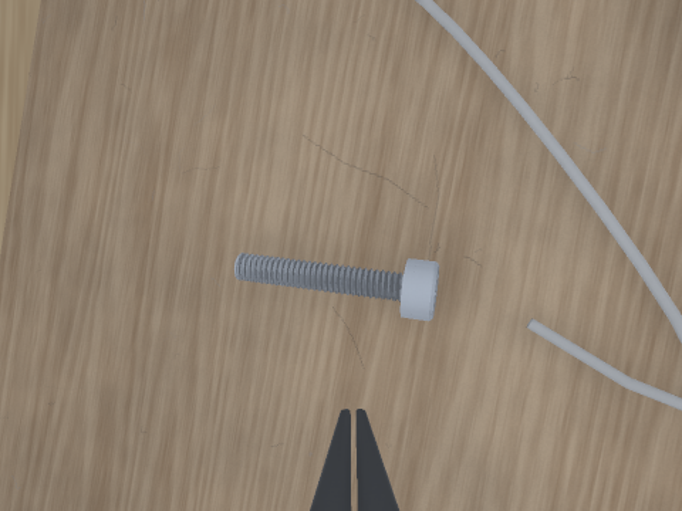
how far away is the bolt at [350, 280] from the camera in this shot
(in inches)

7.4 inches or so.

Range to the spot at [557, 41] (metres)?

Its depth is about 0.187 metres.

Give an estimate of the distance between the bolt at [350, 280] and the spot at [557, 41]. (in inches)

They're about 4.8 inches apart.

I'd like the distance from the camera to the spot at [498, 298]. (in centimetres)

That's 19.0 centimetres.

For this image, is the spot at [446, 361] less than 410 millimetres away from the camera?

yes

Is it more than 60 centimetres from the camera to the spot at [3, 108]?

no

